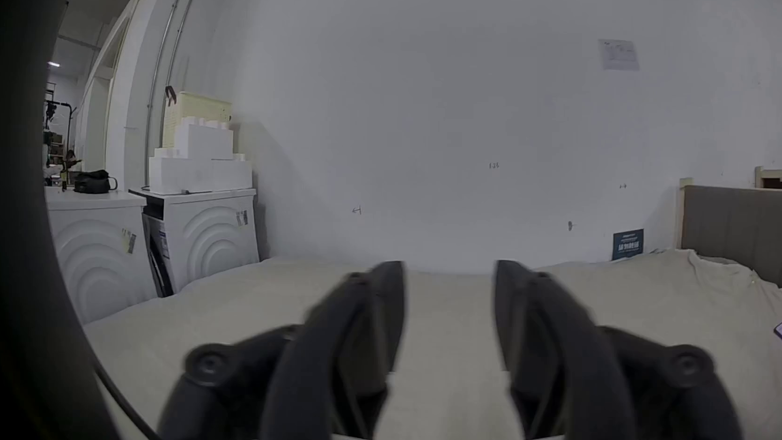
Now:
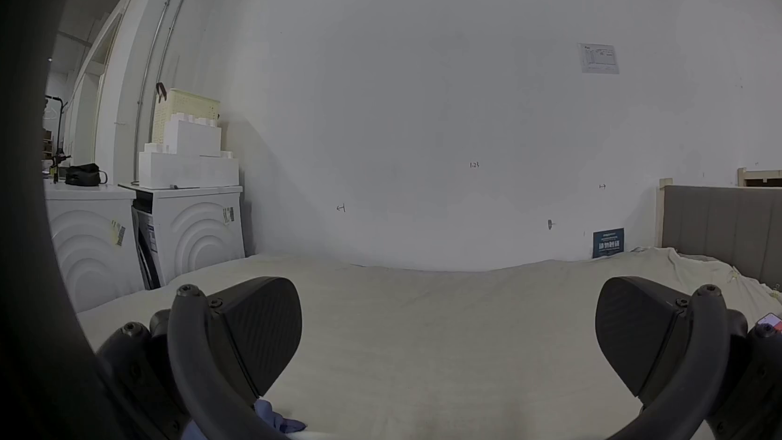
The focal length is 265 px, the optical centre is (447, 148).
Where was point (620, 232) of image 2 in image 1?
[640, 233]
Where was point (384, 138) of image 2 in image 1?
[400, 139]
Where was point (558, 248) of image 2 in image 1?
[578, 250]
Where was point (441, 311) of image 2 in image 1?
[462, 318]
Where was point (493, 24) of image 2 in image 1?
[509, 20]
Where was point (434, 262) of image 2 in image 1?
[452, 264]
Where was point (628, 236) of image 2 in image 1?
[647, 237]
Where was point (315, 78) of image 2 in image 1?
[328, 78]
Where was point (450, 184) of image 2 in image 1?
[469, 186]
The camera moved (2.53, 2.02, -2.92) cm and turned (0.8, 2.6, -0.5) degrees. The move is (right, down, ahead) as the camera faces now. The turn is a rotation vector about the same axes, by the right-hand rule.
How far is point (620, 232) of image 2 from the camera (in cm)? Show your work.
In image 1: (640, 233)
Lens distortion: too large to triangulate
Depth ≈ 107.1 cm
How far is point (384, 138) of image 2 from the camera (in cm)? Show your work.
In image 1: (400, 139)
Lens distortion: small
Without the rotation = (400, 139) rotated by (-0.8, -2.6, 0.5) degrees = (388, 142)
Disparity in x = 388 - 384 = 4 px, too small to triangulate
Depth ≈ 121.2 cm
